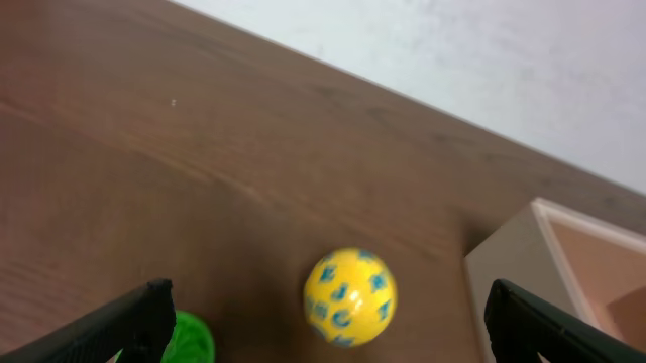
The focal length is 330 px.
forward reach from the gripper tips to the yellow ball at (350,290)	8.7 cm
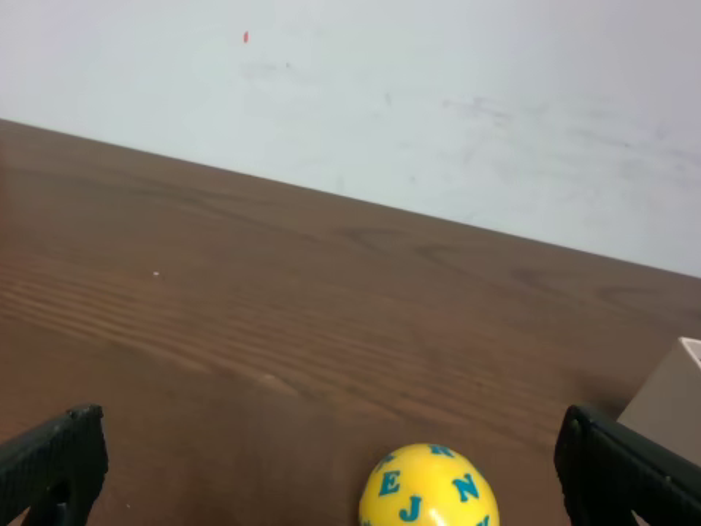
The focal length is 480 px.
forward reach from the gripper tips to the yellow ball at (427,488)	7.2 cm
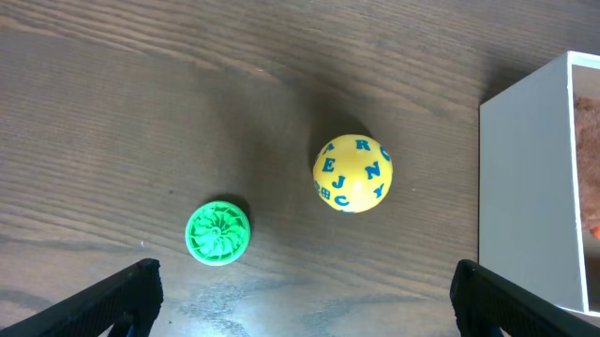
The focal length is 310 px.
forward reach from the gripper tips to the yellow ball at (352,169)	13.4 cm
